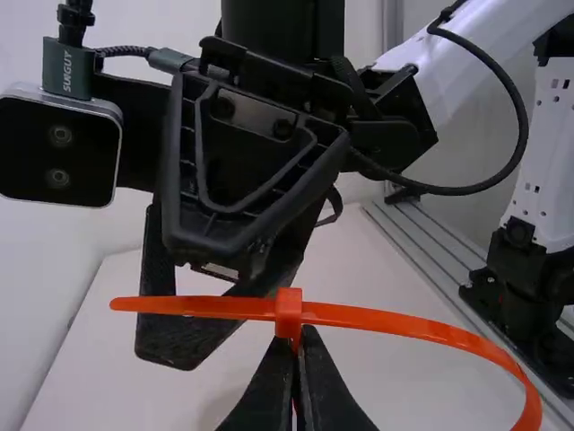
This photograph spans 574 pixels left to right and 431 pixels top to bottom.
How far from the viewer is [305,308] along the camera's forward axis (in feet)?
0.279

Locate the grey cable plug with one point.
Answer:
[68, 61]

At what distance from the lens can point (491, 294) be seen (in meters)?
0.533

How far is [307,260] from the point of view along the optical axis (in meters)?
0.763

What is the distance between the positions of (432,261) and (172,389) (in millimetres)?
500

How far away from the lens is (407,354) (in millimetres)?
515

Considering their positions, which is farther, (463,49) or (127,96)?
(463,49)

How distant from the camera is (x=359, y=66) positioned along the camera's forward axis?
82.7 centimetres

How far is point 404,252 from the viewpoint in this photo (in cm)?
72.7

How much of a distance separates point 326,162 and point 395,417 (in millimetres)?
430

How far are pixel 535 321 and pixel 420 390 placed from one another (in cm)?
16.9

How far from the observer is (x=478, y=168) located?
101.0cm

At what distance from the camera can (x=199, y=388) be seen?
51.1 cm

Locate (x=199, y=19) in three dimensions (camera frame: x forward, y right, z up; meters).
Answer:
(0.699, -0.192, 0.401)

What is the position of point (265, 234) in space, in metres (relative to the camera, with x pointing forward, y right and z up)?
(0.091, -0.008, -0.004)

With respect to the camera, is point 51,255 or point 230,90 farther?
point 51,255

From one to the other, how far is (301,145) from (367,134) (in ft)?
0.344
